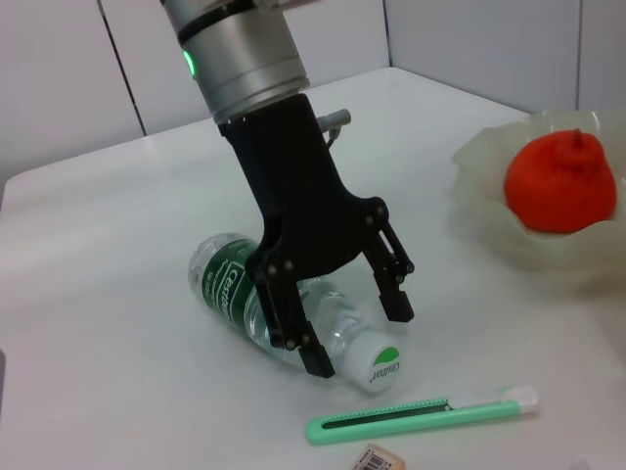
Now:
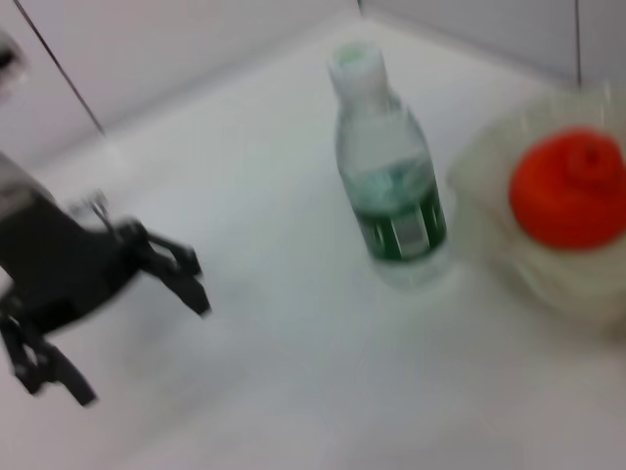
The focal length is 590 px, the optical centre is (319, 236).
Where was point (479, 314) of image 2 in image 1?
[467, 271]
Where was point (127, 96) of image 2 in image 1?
[173, 110]
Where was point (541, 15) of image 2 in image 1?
[547, 70]
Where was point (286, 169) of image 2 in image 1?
hidden
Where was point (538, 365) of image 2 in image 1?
[514, 306]
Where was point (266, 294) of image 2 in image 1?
hidden
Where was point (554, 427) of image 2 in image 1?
[523, 346]
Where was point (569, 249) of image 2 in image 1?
[552, 229]
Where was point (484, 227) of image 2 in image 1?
[480, 197]
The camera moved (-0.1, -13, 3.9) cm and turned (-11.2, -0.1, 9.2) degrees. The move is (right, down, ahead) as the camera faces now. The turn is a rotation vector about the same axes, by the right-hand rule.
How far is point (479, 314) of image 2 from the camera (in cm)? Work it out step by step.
Match in image 1: (467, 271)
Lens distortion: small
Corrected for the turn = (467, 271) rotated by (11.2, 0.1, -9.2) degrees = (464, 131)
Disparity in y = 131 − 314 = -183 px
Pixels from centre = 131 − 236 = -105 px
Depth = (focal length × move down − pixels from centre × move ahead) ÷ disparity = (590 × (-13) − (-105) × 3.9) ÷ (-183) = (-7670 − (-409.5)) ÷ (-183) = -7260.5 ÷ (-183) = 39.7 cm
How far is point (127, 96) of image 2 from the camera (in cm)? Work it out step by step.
Match in image 1: (173, 110)
Lens distortion: small
Corrected for the turn = (173, 110) rotated by (11.2, 0.1, -9.2) degrees = (136, 10)
Disparity in y = 10 − 96 = -86 px
Pixels from centre = 10 − 236 = -226 px
Depth = (focal length × move down − pixels from centre × move ahead) ÷ disparity = (590 × (-13) − (-226) × 3.9) ÷ (-86) = (-7670 − (-881.4)) ÷ (-86) = -6788.6 ÷ (-86) = 78.9 cm
